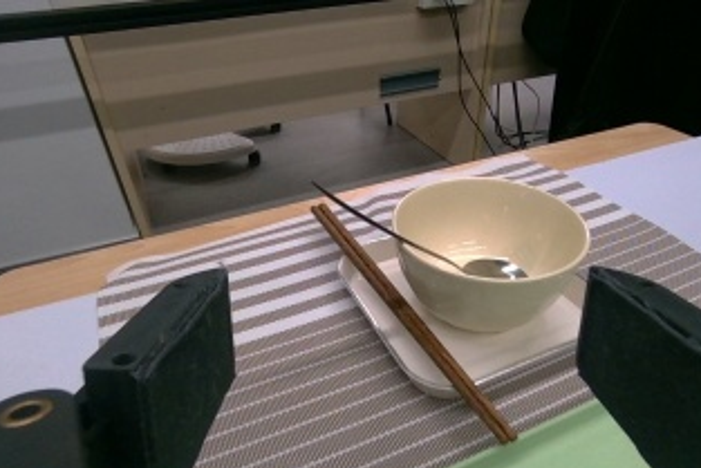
[request] Grasp planning: width of the bowl? (in m)
[reply] roughly 0.109 m
[request] Which has the larger distance to the camera, the striped placemat or the bowl?
[reply] the bowl
[request] What is the depth value of the small plate seen at (489, 352)? (in m)
[reply] roughly 0.303 m
